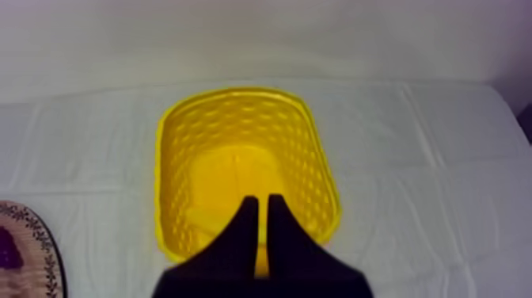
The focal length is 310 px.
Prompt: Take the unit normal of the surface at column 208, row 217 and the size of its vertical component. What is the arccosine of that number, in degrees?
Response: 36

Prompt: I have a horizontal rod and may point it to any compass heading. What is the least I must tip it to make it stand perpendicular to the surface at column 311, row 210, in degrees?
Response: 16

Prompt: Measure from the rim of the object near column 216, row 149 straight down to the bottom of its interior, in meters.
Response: 0.106

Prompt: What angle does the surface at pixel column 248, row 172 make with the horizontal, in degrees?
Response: 1

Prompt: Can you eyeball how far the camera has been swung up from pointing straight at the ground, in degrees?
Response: 34

